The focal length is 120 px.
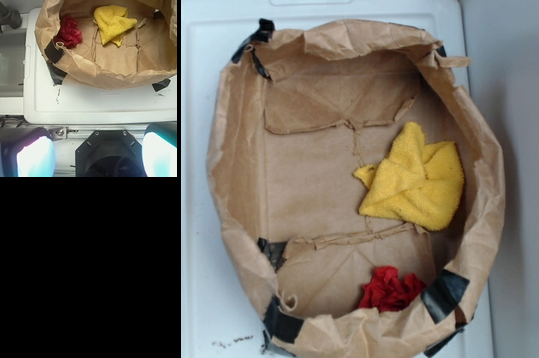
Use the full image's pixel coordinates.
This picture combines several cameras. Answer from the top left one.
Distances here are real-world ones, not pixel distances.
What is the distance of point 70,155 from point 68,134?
0.049 meters

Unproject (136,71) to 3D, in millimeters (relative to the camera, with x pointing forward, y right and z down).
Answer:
(297, 116, -41)

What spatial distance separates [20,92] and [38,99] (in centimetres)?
6.2

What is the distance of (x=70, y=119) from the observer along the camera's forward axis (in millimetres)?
297

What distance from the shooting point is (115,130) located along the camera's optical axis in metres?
0.278

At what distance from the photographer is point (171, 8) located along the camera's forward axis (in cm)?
19.9

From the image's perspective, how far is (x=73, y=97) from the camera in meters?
0.302

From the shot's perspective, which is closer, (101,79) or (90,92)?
(101,79)

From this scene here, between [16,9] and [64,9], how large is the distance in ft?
0.479

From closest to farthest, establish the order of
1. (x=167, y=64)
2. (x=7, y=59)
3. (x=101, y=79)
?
1. (x=101, y=79)
2. (x=167, y=64)
3. (x=7, y=59)

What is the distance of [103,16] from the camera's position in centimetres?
28.5

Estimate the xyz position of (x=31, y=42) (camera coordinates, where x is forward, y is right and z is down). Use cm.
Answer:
(32.3, -14.8, -12.0)

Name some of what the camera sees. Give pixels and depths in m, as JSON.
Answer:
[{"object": "brown bag", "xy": [103, 72], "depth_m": 0.163}]

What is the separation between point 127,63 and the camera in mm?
301

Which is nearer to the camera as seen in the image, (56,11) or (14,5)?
(56,11)

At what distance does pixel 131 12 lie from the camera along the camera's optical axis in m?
0.302

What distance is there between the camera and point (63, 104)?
302 mm

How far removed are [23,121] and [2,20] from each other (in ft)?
0.893
